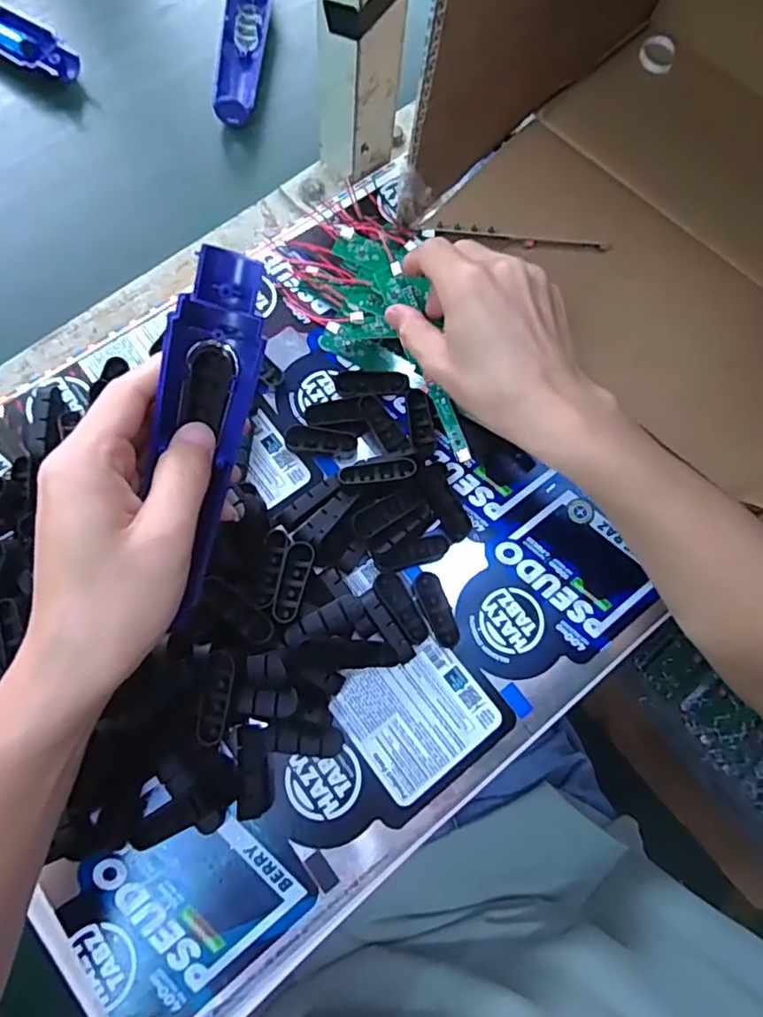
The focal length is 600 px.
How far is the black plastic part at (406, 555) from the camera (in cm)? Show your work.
Edges: (374, 563), (450, 543)
True size ≈ 4.9 cm
Size in the image = √((450 - 374)² + (563 - 543)²) = 79 px
Distance = focal length × true size / size in the image = 600 × 4.9 / 79 = 37.2 cm
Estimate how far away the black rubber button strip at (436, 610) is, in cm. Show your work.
Edges: (420, 573), (453, 648)
True size ≈ 5.0 cm
Size in the image = √((453 - 420)² + (648 - 573)²) = 82 px
Distance = focal length × true size / size in the image = 600 × 5.0 / 82 = 36.6 cm
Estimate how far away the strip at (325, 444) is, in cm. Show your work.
Edges: (284, 438), (357, 445)
True size ≈ 4.9 cm
Size in the image = √((357 - 284)² + (445 - 438)²) = 73 px
Distance = focal length × true size / size in the image = 600 × 4.9 / 73 = 40.3 cm
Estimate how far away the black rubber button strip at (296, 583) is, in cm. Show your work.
Edges: (305, 542), (282, 624)
True size ≈ 5.1 cm
Size in the image = √((305 - 282)² + (624 - 542)²) = 85 px
Distance = focal length × true size / size in the image = 600 × 5.1 / 85 = 36.0 cm
